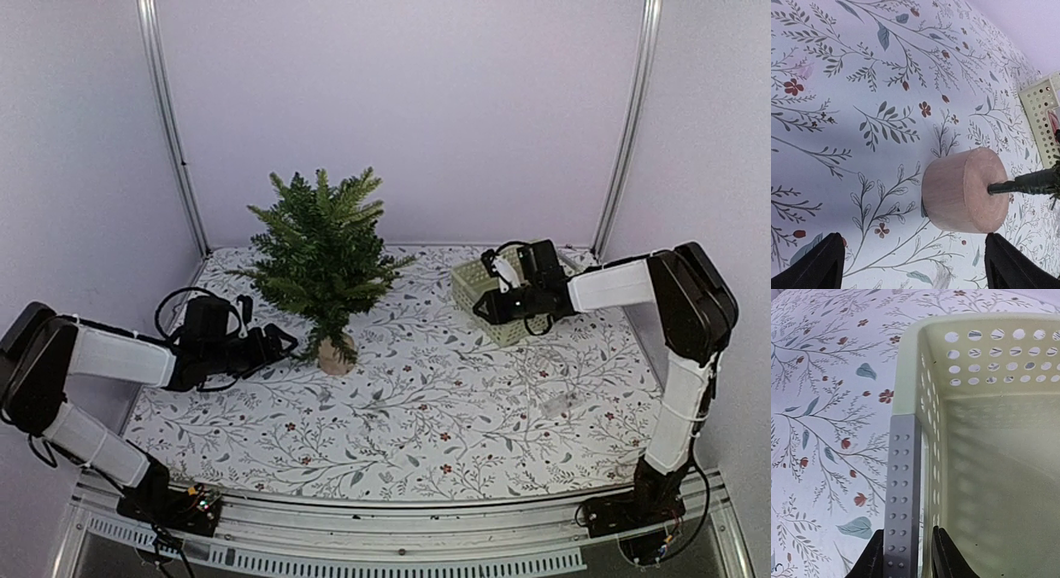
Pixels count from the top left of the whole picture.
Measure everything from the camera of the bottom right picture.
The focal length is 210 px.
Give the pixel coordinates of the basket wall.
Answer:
(927, 470)

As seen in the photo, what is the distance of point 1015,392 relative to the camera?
153mm

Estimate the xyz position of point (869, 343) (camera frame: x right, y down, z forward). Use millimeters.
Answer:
(-57, -112, 235)

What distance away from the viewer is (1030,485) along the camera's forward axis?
0.13 meters

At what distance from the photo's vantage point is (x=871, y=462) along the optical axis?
0.574 feet

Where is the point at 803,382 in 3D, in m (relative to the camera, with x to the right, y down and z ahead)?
(-0.146, -0.067, 0.236)

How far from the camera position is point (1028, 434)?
0.463 ft

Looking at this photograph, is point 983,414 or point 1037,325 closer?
point 1037,325

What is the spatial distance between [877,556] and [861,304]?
0.34m

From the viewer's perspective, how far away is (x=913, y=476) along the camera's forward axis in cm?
7.6

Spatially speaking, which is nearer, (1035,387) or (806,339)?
(1035,387)

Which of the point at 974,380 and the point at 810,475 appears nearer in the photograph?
the point at 974,380

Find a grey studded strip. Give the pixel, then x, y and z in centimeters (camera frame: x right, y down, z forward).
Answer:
[901,488], at (-0.5, 2.1, 7.5)

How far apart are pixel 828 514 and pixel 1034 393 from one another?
0.21m

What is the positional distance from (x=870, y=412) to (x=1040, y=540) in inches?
7.22

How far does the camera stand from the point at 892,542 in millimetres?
69

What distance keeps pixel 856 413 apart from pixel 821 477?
72mm

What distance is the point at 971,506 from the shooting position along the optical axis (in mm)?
141

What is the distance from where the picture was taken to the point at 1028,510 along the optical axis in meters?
0.12
